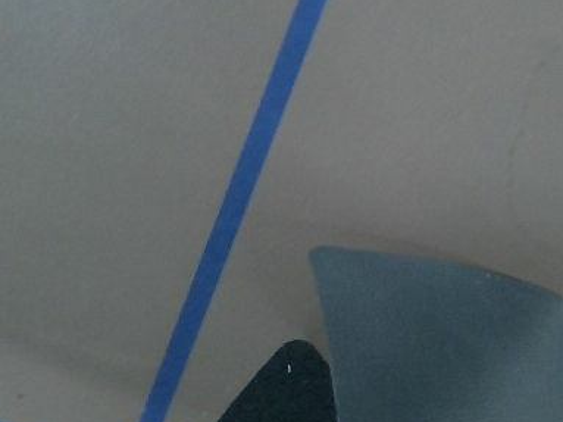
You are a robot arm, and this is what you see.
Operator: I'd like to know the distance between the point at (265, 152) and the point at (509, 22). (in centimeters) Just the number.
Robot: 10.4
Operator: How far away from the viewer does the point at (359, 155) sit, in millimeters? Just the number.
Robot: 264
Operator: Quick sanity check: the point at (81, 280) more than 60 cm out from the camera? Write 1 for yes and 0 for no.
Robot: 0
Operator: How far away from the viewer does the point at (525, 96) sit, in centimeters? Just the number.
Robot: 25.2
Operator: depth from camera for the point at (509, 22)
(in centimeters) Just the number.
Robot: 25.0
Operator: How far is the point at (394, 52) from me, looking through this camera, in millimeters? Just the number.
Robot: 258
